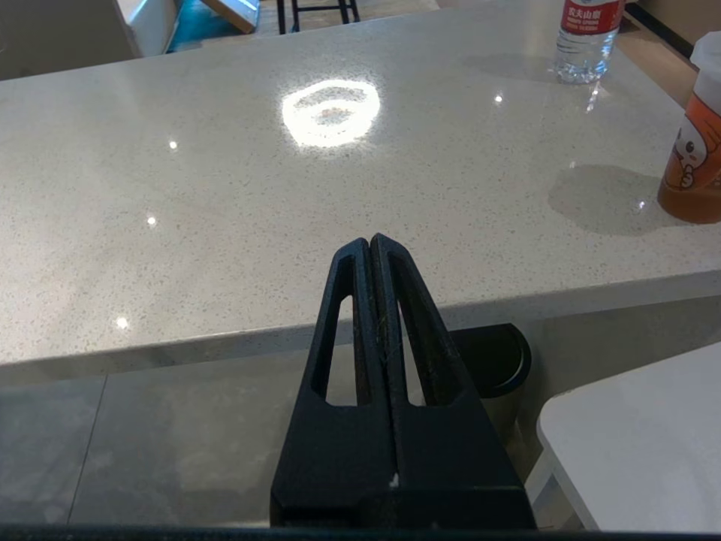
- Estimate how far the spot at column 366, row 179 lies from the spot at column 18, row 461 in the physical scene. Give it in centimetres. Answer in JSON.
- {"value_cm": 125.4}
- Depth to the spot at column 662, row 34, please. Give it in centimetres. Answer in JSON.
- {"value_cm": 247.5}
- How far is it from the spot at column 248, row 439 over to the spot at column 702, row 354? Give it in centimetres. Answer in JSON.
- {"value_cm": 99.9}
- Please tell me whether the spot at column 372, row 77 or the spot at column 702, row 354 is farther from the camera. Answer in JSON.
- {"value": "spot at column 372, row 77"}
